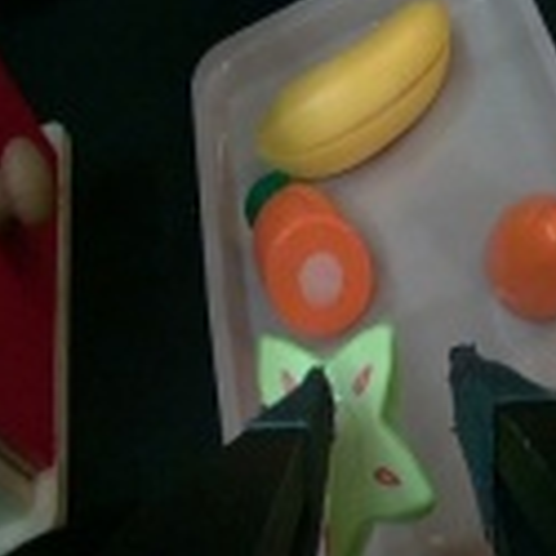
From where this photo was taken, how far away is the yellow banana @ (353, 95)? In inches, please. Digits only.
10.2
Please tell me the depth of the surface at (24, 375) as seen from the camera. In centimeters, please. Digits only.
25.3
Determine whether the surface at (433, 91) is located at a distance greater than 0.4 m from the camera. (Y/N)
N
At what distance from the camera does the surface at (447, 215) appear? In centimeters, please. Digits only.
25.6
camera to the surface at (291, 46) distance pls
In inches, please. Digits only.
12.3
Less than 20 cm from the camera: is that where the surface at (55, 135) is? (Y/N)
N
